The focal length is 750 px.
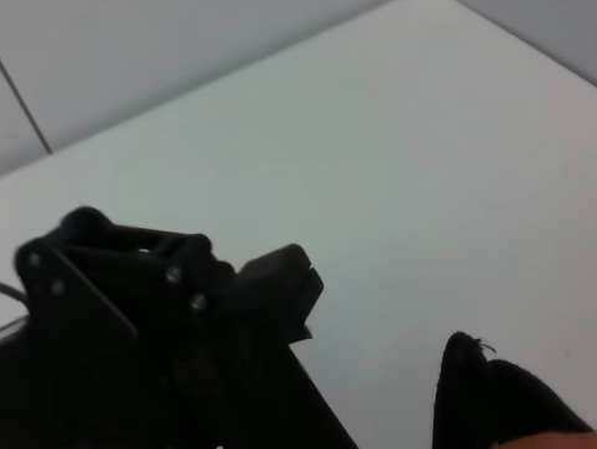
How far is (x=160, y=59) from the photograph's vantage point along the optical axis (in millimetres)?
693

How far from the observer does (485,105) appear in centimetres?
60.7

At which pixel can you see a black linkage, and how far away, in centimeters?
[171,363], 22.9 centimeters

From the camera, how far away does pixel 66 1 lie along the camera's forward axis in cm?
62.7

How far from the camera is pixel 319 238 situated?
54.0 cm

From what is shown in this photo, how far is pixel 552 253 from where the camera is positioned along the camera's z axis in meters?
0.492

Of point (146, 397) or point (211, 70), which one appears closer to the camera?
point (146, 397)

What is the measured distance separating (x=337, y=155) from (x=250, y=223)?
0.093 m

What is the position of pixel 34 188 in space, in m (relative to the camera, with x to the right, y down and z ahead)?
(-0.229, -0.031, 0.648)

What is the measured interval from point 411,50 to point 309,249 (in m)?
0.245

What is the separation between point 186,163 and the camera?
0.631m

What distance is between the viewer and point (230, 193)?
1.946 feet

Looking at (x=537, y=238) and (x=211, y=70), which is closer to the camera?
(x=537, y=238)

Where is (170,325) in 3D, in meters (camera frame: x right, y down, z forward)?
(-0.039, 0.031, 0.228)

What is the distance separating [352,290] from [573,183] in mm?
172

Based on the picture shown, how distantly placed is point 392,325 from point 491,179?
14.3 centimetres

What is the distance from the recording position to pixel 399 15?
2.380 feet

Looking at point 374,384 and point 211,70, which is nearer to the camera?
point 374,384
